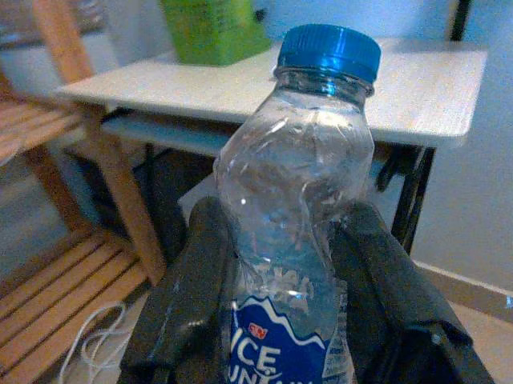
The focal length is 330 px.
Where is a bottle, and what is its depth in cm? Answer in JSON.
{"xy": [292, 167], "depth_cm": 7.9}
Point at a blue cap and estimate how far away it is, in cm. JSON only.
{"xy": [335, 50], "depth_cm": 7.2}
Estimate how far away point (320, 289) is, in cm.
8.3
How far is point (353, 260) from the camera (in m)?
0.077
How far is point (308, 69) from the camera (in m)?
0.076
